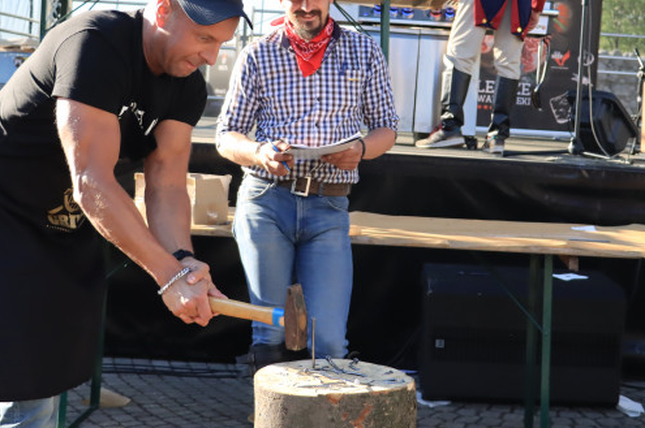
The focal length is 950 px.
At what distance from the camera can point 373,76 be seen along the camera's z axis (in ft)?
11.6

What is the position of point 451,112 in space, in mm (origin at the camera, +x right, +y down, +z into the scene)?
(805, -634, 5885)

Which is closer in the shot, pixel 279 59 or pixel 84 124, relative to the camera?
pixel 84 124

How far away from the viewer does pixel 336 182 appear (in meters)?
3.39

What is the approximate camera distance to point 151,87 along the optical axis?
8.01 feet

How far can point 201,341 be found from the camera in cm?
542

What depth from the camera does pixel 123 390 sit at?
4.91m

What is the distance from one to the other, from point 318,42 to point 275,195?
587mm

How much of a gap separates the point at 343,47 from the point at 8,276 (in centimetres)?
159

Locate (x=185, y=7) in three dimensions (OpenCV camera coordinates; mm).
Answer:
(-319, -485, 2232)

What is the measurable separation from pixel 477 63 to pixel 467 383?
2.13 meters

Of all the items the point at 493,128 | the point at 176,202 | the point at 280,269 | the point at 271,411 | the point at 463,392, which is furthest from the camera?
the point at 493,128

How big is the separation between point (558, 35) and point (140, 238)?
29.7 ft

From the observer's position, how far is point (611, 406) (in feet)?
15.5

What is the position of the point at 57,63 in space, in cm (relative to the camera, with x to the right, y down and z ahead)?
(-62, -35, 225)

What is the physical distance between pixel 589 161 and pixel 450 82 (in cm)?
117

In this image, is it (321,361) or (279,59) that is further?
(279,59)

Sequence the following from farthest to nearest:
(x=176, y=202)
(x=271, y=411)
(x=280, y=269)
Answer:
(x=280, y=269)
(x=176, y=202)
(x=271, y=411)

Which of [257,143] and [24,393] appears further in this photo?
[257,143]

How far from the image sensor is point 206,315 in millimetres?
2193

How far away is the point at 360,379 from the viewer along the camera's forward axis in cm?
218

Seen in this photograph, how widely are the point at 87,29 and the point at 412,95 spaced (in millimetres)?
5359

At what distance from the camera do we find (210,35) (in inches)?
90.4
